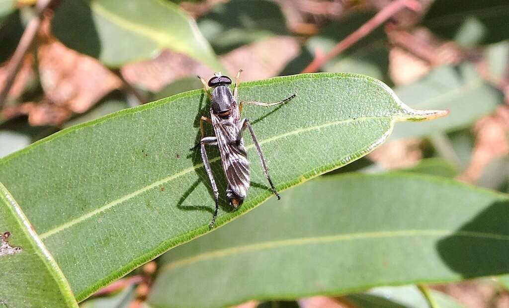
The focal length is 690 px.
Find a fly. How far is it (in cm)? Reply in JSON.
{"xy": [231, 140], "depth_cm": 6.4}
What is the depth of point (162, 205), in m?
0.06
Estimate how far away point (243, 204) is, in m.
0.06
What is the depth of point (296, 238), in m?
0.07
